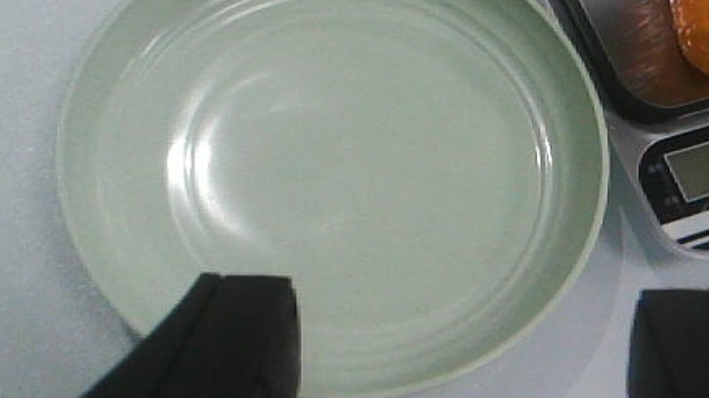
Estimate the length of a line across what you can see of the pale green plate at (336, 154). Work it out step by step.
Actual size ≈ 19.5 cm
Edge pixels: (87, 57), (583, 258)
Size in pixels = √((583 - 87)² + (258 - 57)²) = 535 px
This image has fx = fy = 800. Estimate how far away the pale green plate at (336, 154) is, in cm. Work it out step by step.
Depth = focal length · actual size / size in pixels = 800 · 19.5 / 535 = 29.2 cm
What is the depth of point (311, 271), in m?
0.292
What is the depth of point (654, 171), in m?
0.315
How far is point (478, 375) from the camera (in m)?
0.293
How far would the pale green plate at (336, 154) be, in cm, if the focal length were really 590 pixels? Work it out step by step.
Depth = focal length · actual size / size in pixels = 590 · 19.5 / 535 = 21.5 cm
